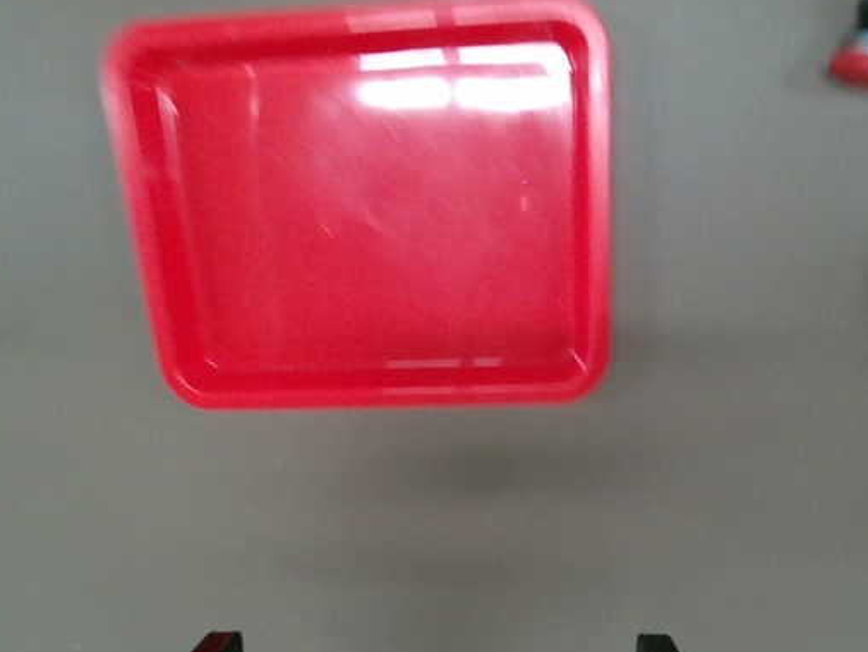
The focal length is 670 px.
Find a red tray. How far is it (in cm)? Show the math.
Position in the image: (361, 201)
Opposite edges: (129, 218), (610, 194)
Apparent span = sqrt((610 - 129)^2 + (218 - 194)^2) = 482 px
Actual span: about 33.7 cm
Distance = focal length * actual span / apparent span = 670 * 33.7 / 482 = 46.8 cm
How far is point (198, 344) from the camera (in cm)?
51.6
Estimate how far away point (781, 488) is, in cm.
52.0
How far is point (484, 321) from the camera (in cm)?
49.5
